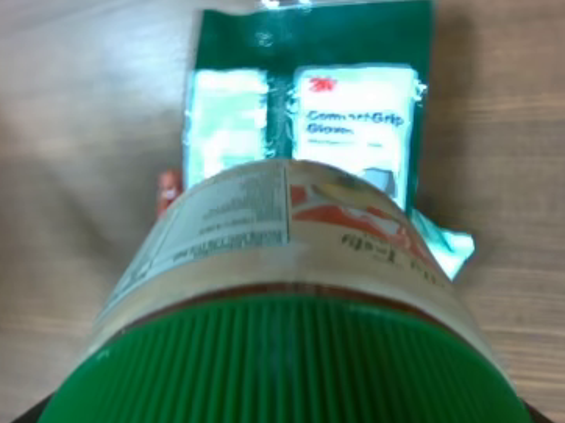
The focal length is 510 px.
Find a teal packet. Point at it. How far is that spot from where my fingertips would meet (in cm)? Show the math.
Where the fingertips would meet: pixel (285, 400), depth ≈ 9.5 cm
Teal packet: pixel (308, 88), depth ≈ 26.8 cm
Forward = object depth - fingertip depth = 26.8 - 9.5 = 17.3 cm
Right of the fingertips ≈ 1.1 cm
Down from the fingertips ≈ -10.1 cm
Distance = √(forward² + right² + down²) = √(17.3² + 1.1² + (-10.1)²) = 20.1 cm
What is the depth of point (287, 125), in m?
0.28
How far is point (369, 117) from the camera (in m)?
0.26
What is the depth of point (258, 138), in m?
0.28
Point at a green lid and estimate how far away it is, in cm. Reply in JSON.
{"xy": [283, 394], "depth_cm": 5.5}
